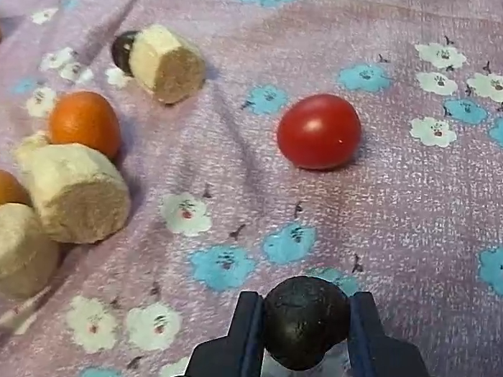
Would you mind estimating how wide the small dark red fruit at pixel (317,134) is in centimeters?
~3.2 centimeters
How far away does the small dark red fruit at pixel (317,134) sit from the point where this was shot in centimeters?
~16.1 centimeters
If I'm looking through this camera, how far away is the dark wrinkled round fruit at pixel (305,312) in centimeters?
~10.8 centimeters
